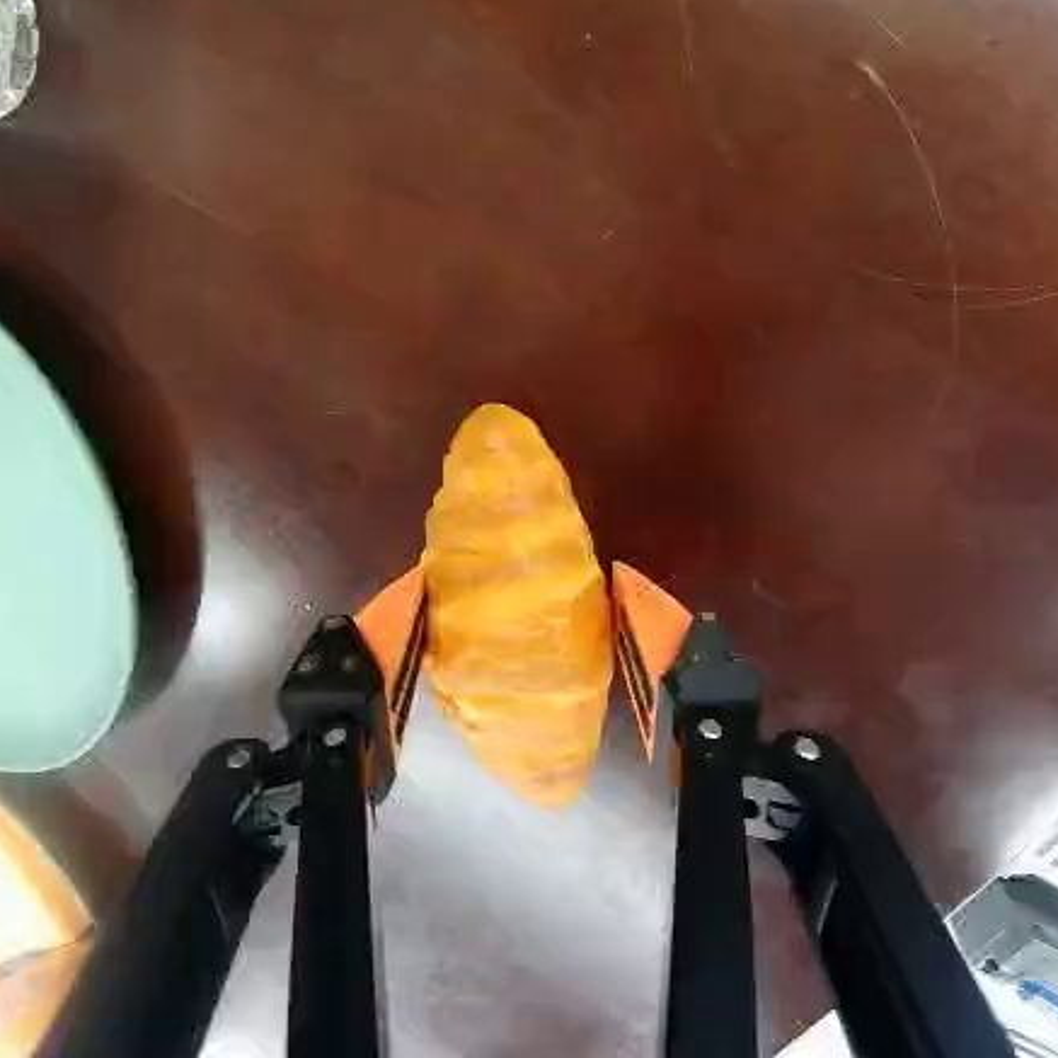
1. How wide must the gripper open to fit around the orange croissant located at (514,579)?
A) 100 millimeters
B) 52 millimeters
B
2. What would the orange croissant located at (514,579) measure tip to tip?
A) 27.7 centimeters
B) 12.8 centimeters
B
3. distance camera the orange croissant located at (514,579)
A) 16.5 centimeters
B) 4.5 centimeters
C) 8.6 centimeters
A
